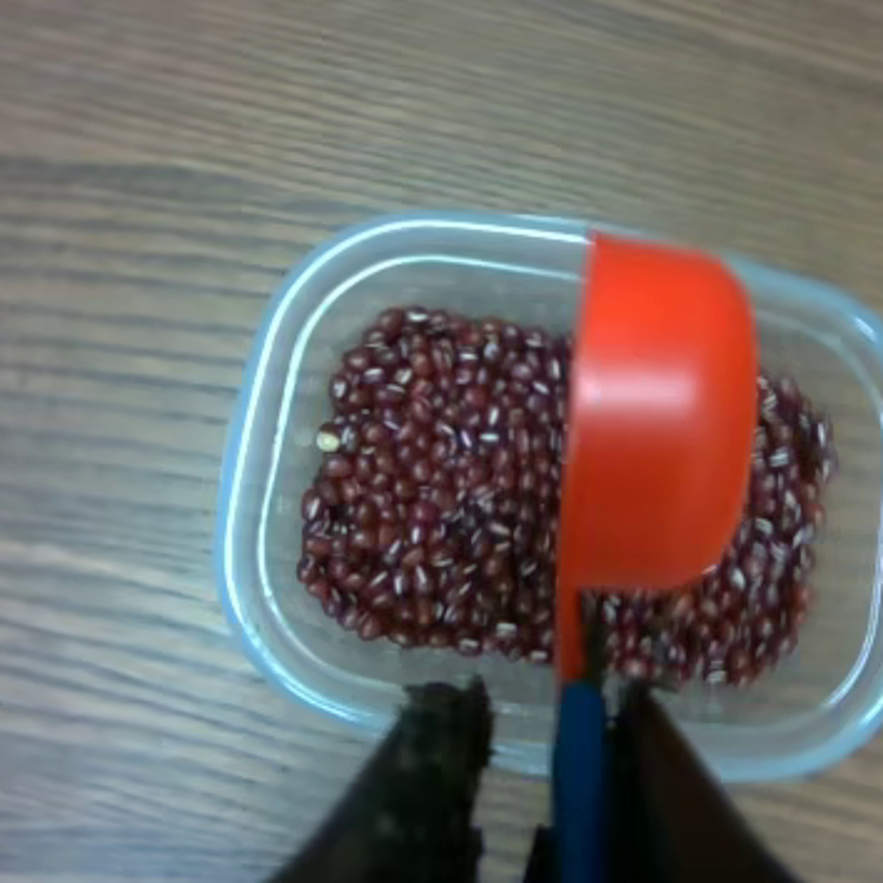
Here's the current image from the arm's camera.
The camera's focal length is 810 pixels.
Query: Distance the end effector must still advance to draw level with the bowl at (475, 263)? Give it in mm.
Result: 111 millimetres
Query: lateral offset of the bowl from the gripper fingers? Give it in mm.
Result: 19 millimetres to the left
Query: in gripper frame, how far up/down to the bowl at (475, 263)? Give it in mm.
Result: 29 millimetres up
